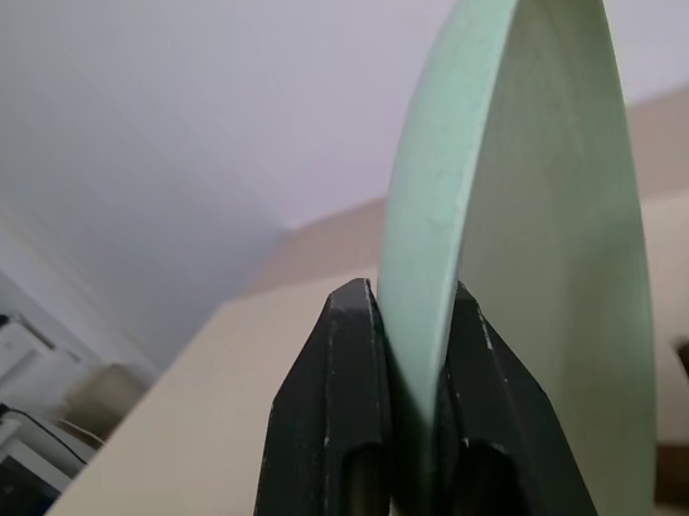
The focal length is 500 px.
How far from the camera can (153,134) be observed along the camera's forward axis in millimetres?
893

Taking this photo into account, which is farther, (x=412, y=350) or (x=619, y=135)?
(x=619, y=135)

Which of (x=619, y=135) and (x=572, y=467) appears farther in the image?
(x=619, y=135)

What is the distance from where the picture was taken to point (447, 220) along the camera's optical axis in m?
0.064

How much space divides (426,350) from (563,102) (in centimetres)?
13.0

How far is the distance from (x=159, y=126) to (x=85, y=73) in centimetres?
15.9

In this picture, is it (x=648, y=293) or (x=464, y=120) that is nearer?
(x=464, y=120)

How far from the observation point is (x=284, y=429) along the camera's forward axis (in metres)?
0.061

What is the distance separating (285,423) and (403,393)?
0.017 meters

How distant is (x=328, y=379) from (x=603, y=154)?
167 mm

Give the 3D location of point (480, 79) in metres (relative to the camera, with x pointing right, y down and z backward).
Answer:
(0.018, -0.024, -0.066)

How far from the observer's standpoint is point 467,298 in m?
0.075

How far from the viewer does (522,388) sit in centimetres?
6.3

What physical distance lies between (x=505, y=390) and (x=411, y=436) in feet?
0.045

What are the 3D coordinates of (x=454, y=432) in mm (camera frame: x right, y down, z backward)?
(13, 21, -59)

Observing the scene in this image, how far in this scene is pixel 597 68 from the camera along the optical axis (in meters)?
0.165

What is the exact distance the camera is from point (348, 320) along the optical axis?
73 millimetres

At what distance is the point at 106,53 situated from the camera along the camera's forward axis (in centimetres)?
82.2

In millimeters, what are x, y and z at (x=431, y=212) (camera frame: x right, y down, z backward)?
(12, -6, -67)

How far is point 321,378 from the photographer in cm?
6.6

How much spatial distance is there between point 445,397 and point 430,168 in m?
0.030
